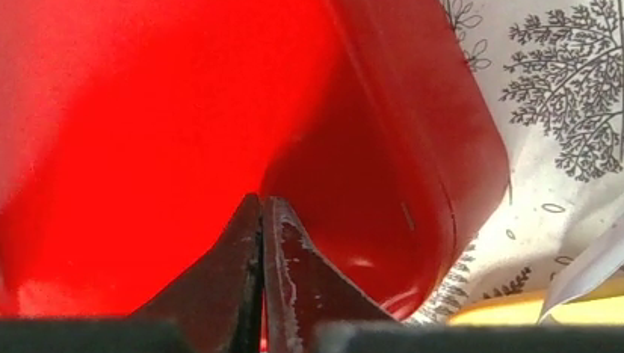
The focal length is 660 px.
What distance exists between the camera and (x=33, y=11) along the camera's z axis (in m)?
0.171

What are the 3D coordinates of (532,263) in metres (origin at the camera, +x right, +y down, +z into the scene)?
(0.063, 0.025, 0.195)

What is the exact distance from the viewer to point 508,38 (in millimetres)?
179

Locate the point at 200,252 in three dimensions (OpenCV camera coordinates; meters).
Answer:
(-0.028, 0.019, 0.163)

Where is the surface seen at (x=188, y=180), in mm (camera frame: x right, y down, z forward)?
(-31, 1, 159)

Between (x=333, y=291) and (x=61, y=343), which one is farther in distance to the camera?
(x=333, y=291)

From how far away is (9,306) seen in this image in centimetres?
20.6

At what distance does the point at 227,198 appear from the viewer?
0.155m

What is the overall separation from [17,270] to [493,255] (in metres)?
0.146

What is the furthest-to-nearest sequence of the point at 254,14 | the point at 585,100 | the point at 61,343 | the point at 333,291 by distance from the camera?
the point at 585,100, the point at 254,14, the point at 333,291, the point at 61,343

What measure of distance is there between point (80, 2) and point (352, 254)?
9.3 centimetres

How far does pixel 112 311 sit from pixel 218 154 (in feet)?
0.204

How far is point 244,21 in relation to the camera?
140 mm

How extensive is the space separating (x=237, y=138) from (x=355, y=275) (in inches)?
1.59

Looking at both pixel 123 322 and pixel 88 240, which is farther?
pixel 88 240

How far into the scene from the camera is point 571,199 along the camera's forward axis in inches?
7.24

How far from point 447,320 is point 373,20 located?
11.1 centimetres

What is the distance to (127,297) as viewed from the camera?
0.586 feet

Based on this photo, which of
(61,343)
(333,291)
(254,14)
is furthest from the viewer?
(254,14)

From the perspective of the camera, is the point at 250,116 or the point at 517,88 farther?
the point at 517,88

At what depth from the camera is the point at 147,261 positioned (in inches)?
6.76

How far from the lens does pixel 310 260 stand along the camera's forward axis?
10.5 centimetres

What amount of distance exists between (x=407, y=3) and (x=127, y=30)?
0.069 meters
